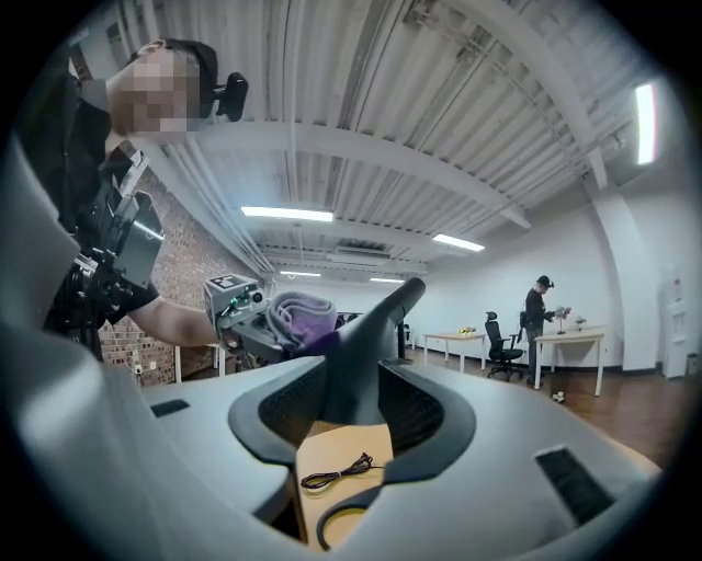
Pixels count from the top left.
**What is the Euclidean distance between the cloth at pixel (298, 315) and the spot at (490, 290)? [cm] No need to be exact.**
Looks like 398 cm.

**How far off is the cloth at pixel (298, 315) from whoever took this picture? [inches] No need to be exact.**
Maybe 6 in.

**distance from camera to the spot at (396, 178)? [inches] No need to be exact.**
That's 79 in.

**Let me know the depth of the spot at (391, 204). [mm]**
Depth: 2527 mm.

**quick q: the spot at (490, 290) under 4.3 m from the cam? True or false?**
True.

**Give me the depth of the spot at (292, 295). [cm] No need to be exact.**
About 17 cm from the camera.

